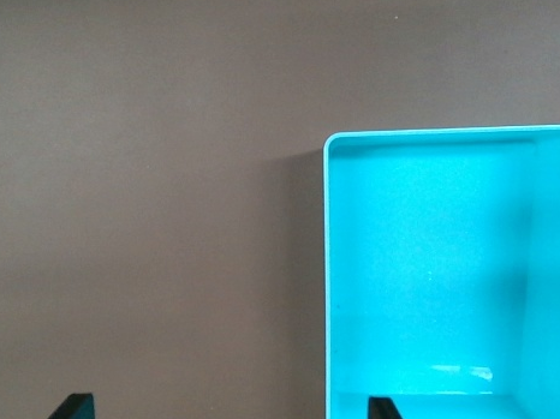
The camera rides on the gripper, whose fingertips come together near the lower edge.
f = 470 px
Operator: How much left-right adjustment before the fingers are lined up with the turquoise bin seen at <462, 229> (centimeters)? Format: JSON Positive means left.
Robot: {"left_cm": -23.2}
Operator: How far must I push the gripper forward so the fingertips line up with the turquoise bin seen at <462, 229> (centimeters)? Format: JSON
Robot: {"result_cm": 35.4}
